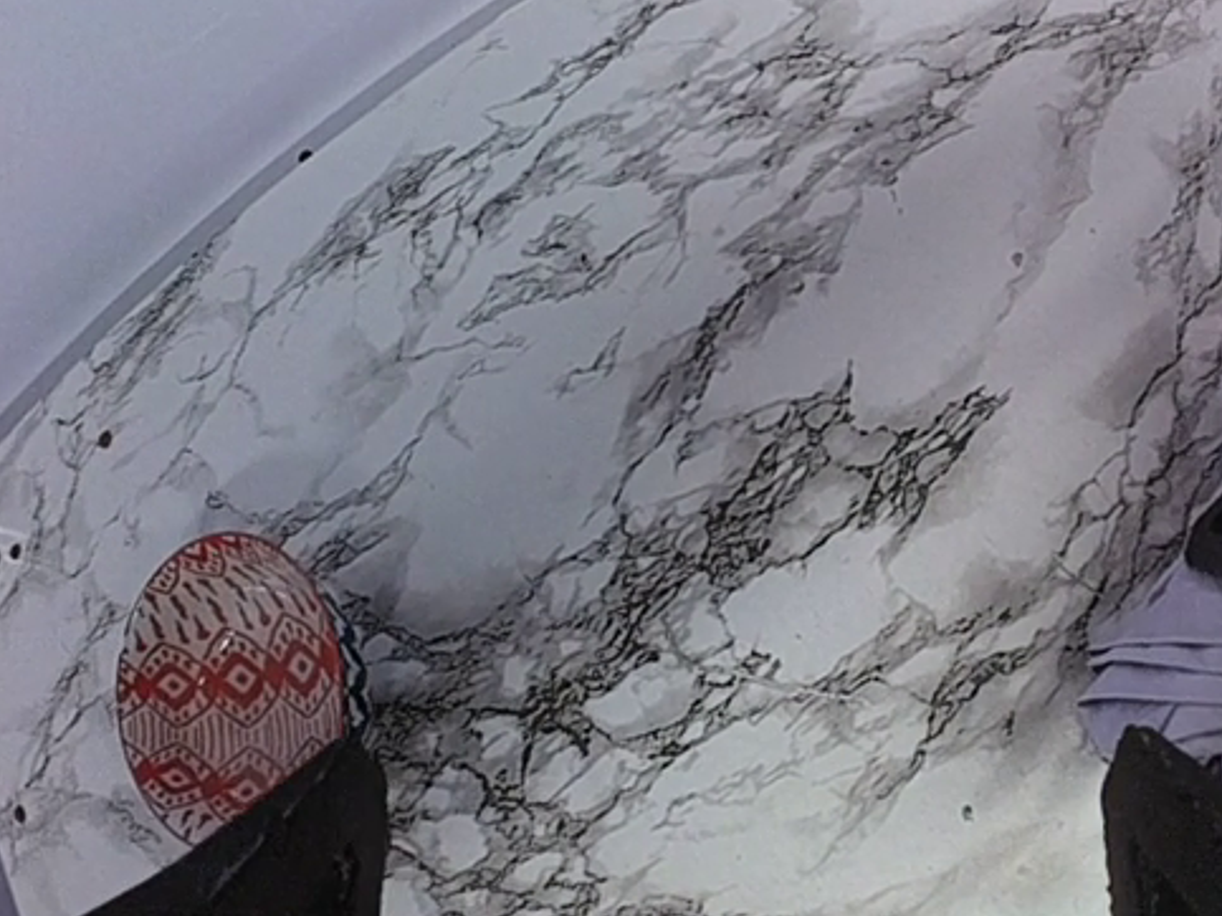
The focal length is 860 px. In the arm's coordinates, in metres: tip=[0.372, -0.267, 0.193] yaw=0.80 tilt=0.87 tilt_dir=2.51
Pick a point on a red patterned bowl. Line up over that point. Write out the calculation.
Red patterned bowl: at (231, 694)
Where the gripper would land: (840, 744)
Error right in the picture ≈ -0.240 m
Error up in the picture ≈ 0.005 m
Picture right, in the arm's axes = (cos(yaw), sin(yaw)) = (cos(0.80), sin(0.80)) = (0.697, 0.717)
Picture up, in the arm's axes = (-sin(yaw), cos(yaw)) = (-0.717, 0.697)
Move = error right · picture right + error up · picture up = -0.240 · (0.697, 0.717) + 0.005 · (-0.717, 0.697) = (-0.171, -0.169) m
Goal = tip + move = (0.372, -0.267) + (-0.171, -0.169) = (0.201, -0.436) m
Length of the move = √((-0.171)² + (-0.169)²) = 0.240 m
Lined up to begin with (within 0.02 m)? 0.240 ≥ 0.02, so no
